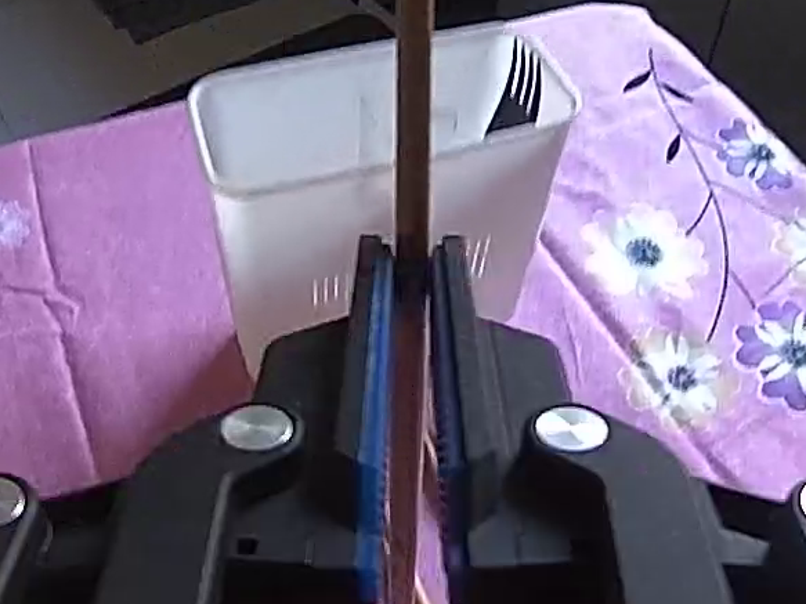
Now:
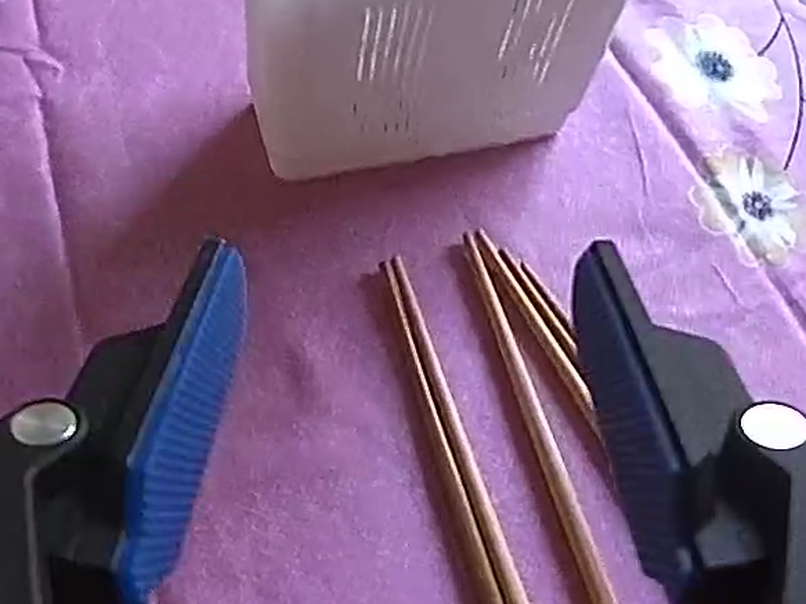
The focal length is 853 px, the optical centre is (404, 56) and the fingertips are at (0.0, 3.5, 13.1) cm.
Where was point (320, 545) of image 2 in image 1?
out of view
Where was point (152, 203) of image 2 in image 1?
[161, 421]
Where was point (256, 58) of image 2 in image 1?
[233, 303]
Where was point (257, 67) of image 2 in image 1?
[235, 310]
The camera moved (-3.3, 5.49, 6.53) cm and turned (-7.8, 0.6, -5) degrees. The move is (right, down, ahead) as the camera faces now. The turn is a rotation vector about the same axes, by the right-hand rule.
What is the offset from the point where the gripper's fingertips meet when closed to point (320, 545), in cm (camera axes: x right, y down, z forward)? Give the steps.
Match in image 1: out of view, so can't triangulate
Depth by eye ≈ 24.1 cm
Right of the camera ≈ -2.7 cm
Down from the camera ≈ 15.7 cm
Offset = (right, down, depth) − fingertips = (-2.7, 15.7, 24.1) − (0.0, 3.5, 13.1) = (-2.7, 12.2, 11.0) cm
Between the fingers? no
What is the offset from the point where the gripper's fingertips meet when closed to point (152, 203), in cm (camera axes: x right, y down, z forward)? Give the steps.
Match in image 1: (161, 421)
Lens distortion: too large to triangulate
Depth by eye ≈ 32.2 cm
Right of the camera ≈ -9.9 cm
Down from the camera ≈ 5.8 cm
Offset = (right, down, depth) − fingertips = (-9.9, 5.8, 32.2) − (0.0, 3.5, 13.1) = (-9.9, 2.3, 19.1) cm
Between the fingers? no
